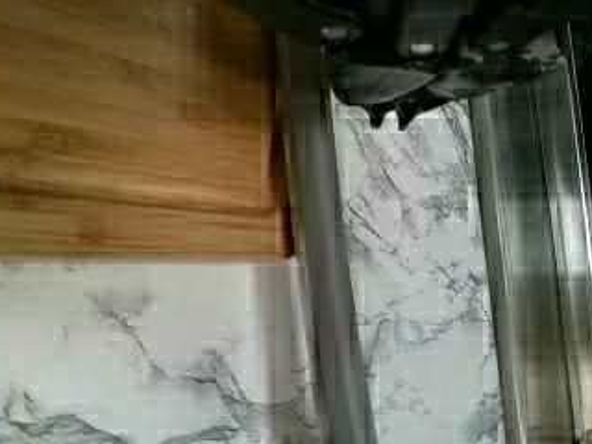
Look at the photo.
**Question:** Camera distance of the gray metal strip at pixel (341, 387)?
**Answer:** Its depth is about 17.3 cm.

